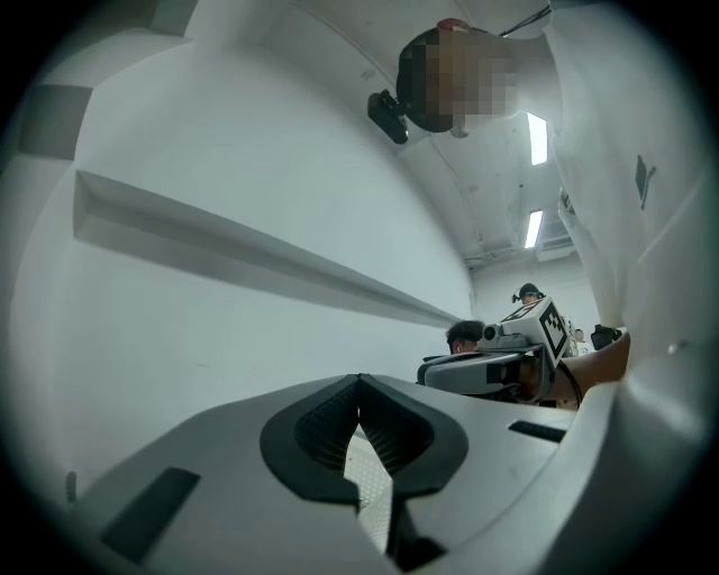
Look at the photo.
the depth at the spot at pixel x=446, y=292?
1.85 meters.

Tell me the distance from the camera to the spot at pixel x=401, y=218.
1.31 meters.

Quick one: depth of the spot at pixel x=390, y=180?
1.34 meters.

